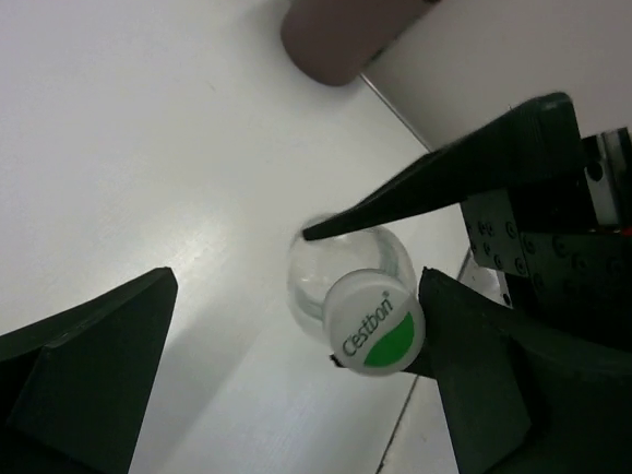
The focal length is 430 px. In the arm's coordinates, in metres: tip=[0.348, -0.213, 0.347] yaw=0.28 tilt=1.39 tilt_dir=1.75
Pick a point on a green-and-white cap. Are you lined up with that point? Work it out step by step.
Green-and-white cap: pixel (374, 317)
Where the gripper would land if it went straight down: (139, 389)
Error right in the picture ≈ 0.018 m
Error up in the picture ≈ -0.017 m (measured parallel to the ground, though from here the point appears above the landing spot)
Picture right, in the arm's axes = (cos(yaw), sin(yaw)) = (cos(0.28), sin(0.28)) = (0.961, 0.276)
Picture up, in the arm's axes = (-sin(yaw), cos(yaw)) = (-0.276, 0.961)
Move = error right × picture right + error up × picture up = 0.018 × (0.961, 0.276) + (-0.017) × (-0.276, 0.961) = (0.022, -0.011) m
Target = tip + move = (0.348, -0.213) + (0.022, -0.011) = (0.370, -0.224) m
Distance to move = √(0.022² + (-0.011)²) = 0.025 m
Lined up (within 0.02 m)? 0.025 ≥ 0.02, so no
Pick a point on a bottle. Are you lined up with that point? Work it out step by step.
Bottle: pixel (333, 311)
Where the gripper would land if it went straight down: (139, 389)
Error right in the picture ≈ 0.007 m
Error up in the picture ≈ -0.015 m (measured parallel to the ground, though from here the point appears above the landing spot)
Picture right, in the arm's axes = (cos(yaw), sin(yaw)) = (cos(0.28), sin(0.28)) = (0.961, 0.276)
Picture up, in the arm's axes = (-sin(yaw), cos(yaw)) = (-0.276, 0.961)
Move = error right × picture right + error up × picture up = 0.007 × (0.961, 0.276) + (-0.015) × (-0.276, 0.961) = (0.011, -0.012) m
Target = tip + move = (0.348, -0.213) + (0.011, -0.012) = (0.359, -0.225) m
Distance to move = √(0.011² + (-0.012)²) = 0.016 m
Lined up (within 0.02 m)? 0.016 < 0.02, so yes
